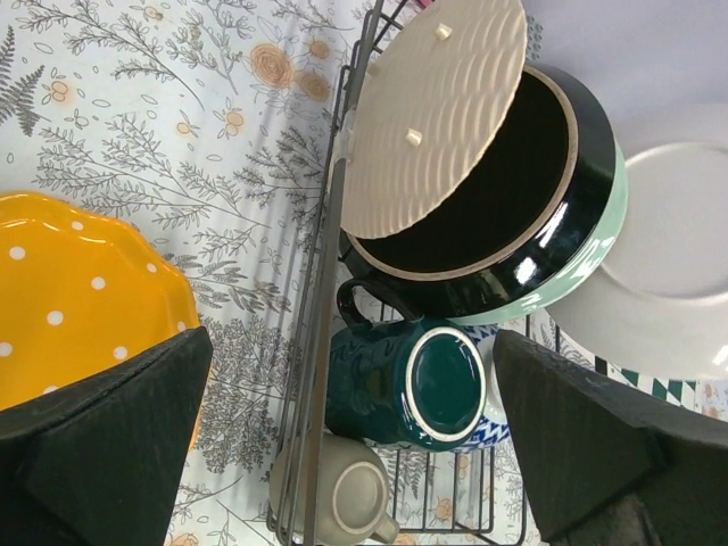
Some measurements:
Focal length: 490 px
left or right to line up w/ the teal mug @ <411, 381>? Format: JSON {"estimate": "right"}
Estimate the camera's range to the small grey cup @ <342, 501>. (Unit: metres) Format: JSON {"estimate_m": 0.280}
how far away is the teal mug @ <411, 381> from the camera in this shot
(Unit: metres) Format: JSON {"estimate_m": 0.284}
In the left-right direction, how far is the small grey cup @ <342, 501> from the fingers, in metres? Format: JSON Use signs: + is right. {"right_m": -0.005}
